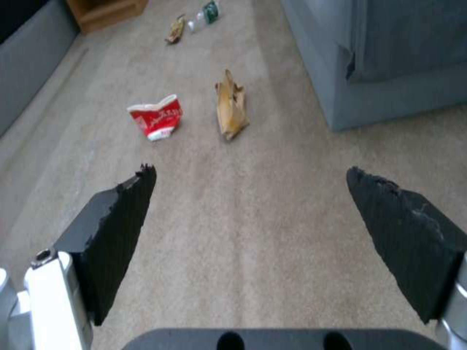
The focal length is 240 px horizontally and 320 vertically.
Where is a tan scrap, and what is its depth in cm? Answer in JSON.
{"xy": [230, 104], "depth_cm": 65.1}
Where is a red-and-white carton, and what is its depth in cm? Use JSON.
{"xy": [156, 117], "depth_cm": 71.2}
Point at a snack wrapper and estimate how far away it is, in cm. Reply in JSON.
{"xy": [176, 29], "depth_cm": 117.4}
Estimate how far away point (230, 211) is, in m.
0.527
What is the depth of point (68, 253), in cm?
6.7
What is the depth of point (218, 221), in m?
0.520
